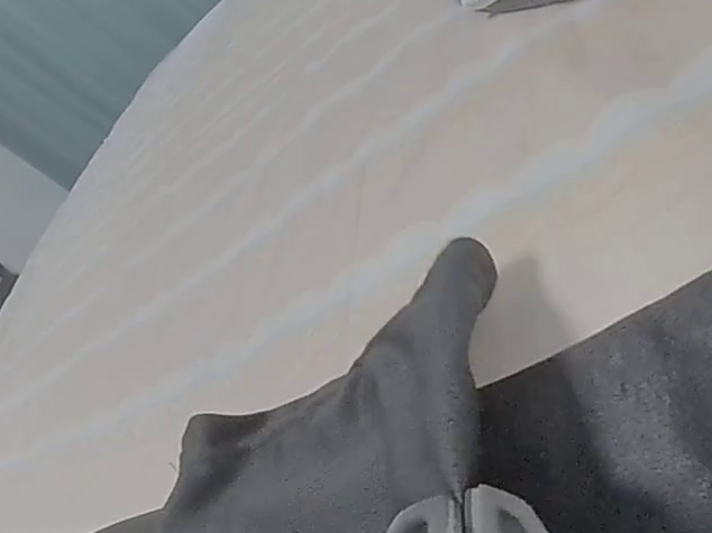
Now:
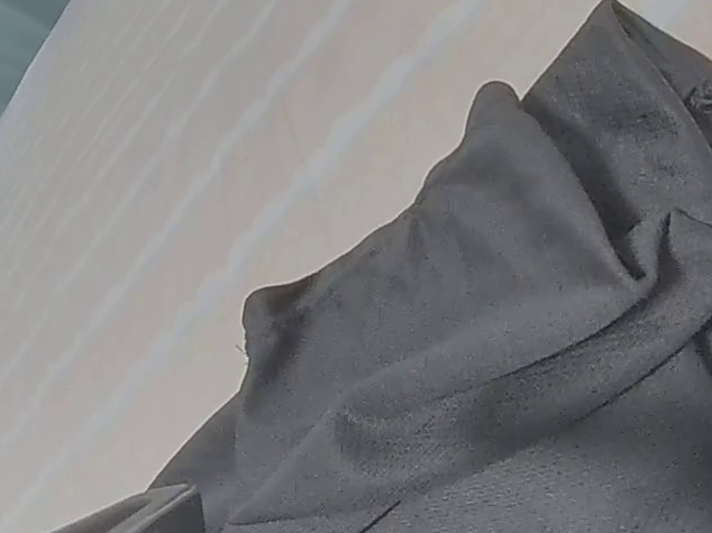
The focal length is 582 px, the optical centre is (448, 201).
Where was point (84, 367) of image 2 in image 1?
[111, 360]
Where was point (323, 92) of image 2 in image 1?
[401, 187]
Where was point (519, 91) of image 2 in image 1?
[608, 310]
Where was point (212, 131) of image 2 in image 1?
[293, 175]
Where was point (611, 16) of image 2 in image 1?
out of view
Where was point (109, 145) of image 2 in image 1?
[217, 137]
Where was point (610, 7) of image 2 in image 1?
out of view
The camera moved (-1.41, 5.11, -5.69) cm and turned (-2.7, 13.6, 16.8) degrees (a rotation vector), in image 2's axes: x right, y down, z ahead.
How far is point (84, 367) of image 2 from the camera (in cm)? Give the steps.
In image 1: (111, 360)
Lens distortion: too large to triangulate
Depth by eye ≈ 36.4 cm
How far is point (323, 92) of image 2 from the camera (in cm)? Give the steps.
In image 1: (401, 187)
Lens distortion: small
Corrected for the turn = (401, 187) rotated by (2.7, -13.6, -16.8) degrees = (252, 194)
Shift in y = 194 − 92 = 102 px
Pixels from centre = 194 − 201 = -7 px
Depth = (focal length × move down − pixels from centre × move ahead) / shift = (582 × 5.11 − (-7) × (-5.69)) / 102 = (2974.02 − 39.83) / 102 = 2934.19 / 102 = 28.8 cm
